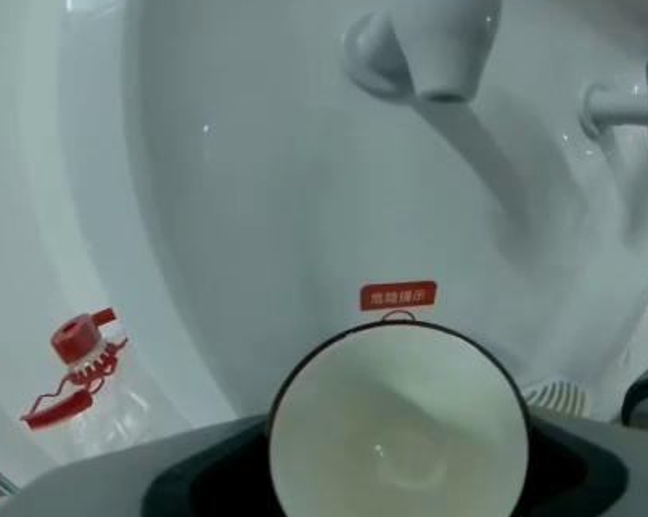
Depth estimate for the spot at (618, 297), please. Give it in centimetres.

About 9.0 cm.

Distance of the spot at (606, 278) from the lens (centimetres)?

Somewhere near 8.9 cm.

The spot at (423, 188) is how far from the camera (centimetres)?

It's about 7.8 cm away.

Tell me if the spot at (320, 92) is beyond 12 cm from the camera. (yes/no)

No.

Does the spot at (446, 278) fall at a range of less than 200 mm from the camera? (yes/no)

Yes.

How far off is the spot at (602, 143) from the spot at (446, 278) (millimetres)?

roughly 111 mm

